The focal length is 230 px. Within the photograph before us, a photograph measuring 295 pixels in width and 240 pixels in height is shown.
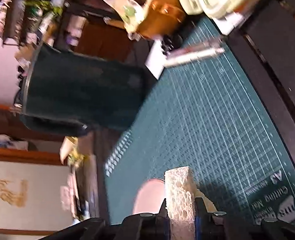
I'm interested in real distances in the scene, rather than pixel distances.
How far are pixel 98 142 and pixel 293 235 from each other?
66.0cm

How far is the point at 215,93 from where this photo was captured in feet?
0.87

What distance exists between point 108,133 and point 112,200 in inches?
6.97

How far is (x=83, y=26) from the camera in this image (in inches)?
71.24

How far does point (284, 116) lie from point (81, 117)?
365 mm

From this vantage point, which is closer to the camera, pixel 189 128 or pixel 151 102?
pixel 189 128

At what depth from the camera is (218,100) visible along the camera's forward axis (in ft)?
0.84

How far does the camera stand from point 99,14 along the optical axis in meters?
1.71

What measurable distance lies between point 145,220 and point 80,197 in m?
0.60

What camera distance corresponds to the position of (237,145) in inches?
8.67

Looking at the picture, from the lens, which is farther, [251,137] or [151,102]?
[151,102]

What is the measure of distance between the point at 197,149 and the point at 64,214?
181.6 centimetres

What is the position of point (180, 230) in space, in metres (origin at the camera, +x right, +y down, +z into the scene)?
(0.014, 0.051, 0.099)

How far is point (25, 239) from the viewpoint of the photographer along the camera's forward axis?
1443 mm

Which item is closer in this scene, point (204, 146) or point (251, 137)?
point (251, 137)

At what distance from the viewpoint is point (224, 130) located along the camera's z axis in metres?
0.24

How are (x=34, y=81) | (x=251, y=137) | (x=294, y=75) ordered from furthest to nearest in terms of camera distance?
(x=34, y=81) > (x=251, y=137) > (x=294, y=75)

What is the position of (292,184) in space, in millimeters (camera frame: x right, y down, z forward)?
(116, 50, 157)

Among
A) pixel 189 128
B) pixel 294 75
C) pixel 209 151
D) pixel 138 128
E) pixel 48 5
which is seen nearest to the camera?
pixel 294 75

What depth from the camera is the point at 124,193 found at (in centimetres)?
46.2

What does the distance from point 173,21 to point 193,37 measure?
0.04 meters

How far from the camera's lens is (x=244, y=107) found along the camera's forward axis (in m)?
0.22

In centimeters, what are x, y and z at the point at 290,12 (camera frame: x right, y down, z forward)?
(13.4, -11.2, 18.2)
